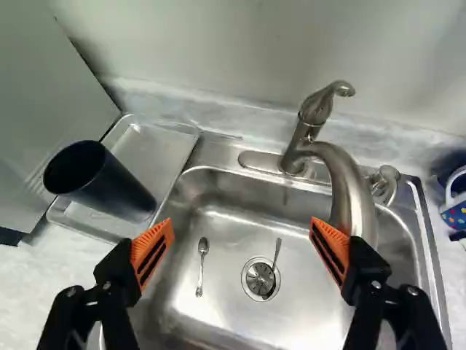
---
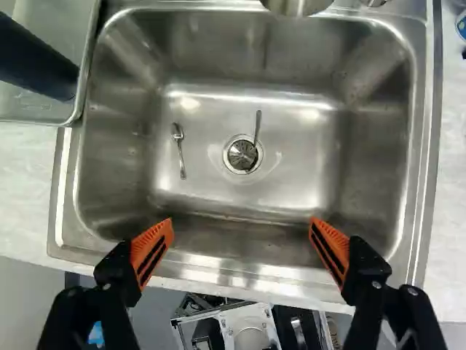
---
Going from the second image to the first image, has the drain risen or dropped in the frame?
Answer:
dropped
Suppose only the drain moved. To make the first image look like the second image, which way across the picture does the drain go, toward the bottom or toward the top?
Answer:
toward the top
